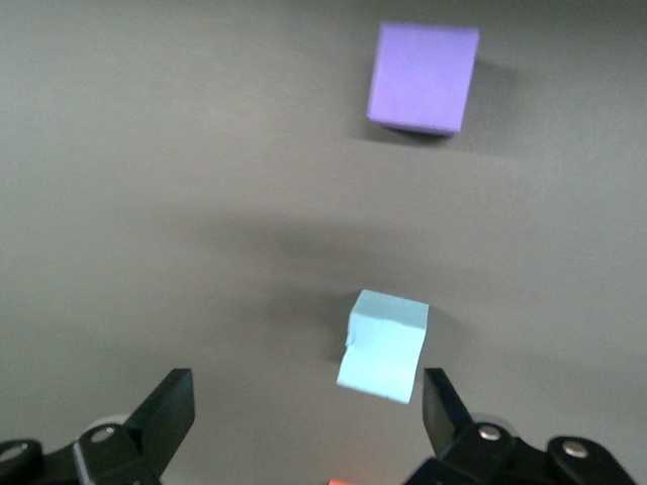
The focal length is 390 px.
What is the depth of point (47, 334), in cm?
46.3
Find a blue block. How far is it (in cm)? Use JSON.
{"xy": [383, 347], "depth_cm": 29.6}
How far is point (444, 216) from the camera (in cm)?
32.3
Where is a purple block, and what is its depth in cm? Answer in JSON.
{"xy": [423, 80], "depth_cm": 25.3}
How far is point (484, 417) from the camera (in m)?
0.348
